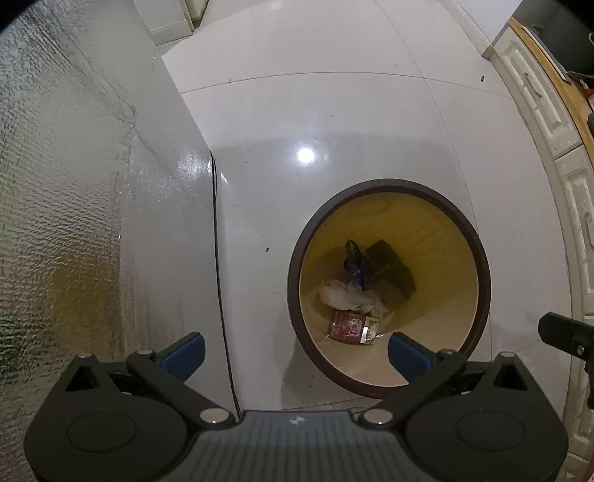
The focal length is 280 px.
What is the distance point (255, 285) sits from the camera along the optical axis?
0.546m

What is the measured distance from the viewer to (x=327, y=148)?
0.577m

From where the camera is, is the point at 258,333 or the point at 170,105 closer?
the point at 170,105

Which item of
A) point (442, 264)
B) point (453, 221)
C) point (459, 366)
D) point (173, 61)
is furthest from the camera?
point (173, 61)

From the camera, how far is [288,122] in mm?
582

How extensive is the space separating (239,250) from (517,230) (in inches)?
28.51

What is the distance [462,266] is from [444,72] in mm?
735

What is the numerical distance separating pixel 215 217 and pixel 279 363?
12.81 inches

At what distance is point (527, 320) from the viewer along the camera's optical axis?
1.810 feet

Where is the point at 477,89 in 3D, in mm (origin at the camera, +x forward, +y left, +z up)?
(615, -595, 600)

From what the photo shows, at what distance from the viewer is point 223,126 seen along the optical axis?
1.896 feet

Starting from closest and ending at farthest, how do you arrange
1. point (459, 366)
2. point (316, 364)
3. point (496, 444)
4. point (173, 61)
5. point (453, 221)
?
point (496, 444) → point (459, 366) → point (316, 364) → point (453, 221) → point (173, 61)

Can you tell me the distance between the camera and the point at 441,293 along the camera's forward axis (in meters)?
0.391

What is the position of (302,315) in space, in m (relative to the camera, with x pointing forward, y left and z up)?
(0.282, -0.006, -0.045)

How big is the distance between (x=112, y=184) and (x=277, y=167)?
1.456 feet

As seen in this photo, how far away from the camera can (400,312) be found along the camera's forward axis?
51.2cm

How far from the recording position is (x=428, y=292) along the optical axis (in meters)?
0.431

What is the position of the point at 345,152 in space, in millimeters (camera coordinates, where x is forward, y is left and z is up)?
(577, -111, 268)

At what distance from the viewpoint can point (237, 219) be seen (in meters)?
0.557

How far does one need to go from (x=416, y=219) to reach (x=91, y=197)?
14.76 inches

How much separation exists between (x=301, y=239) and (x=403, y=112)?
21.93 inches

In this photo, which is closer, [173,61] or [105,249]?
[105,249]
